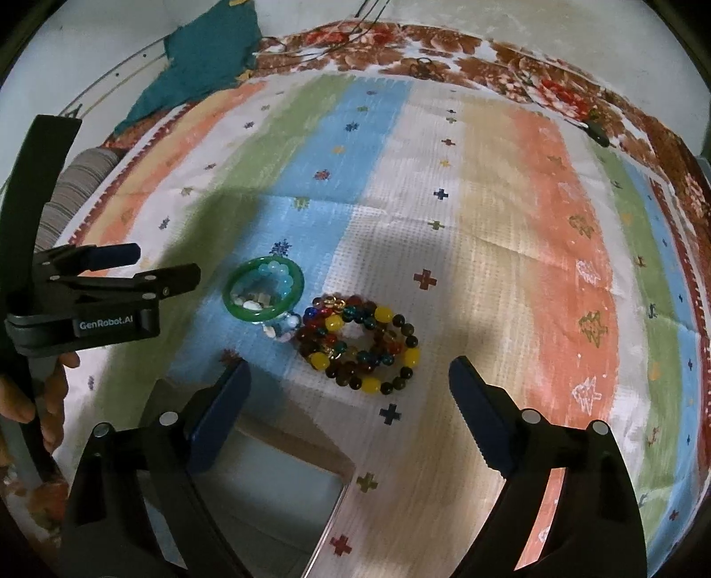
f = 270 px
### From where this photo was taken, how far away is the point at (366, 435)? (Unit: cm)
18.2 cm

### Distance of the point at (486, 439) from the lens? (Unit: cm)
7.7 cm

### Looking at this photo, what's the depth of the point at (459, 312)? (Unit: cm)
21.7 cm

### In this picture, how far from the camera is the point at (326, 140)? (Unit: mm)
341 mm

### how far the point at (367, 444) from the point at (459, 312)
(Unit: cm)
12.9 cm

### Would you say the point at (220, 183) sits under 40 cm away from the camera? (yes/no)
yes

